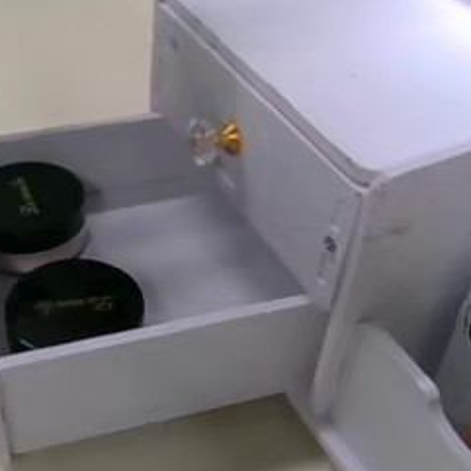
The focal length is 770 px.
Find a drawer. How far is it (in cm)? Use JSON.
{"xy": [231, 335], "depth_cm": 27.1}
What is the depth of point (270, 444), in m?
0.292
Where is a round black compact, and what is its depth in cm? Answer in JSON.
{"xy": [79, 298], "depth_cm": 29.2}
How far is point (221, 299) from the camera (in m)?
0.338
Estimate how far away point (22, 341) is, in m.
0.285
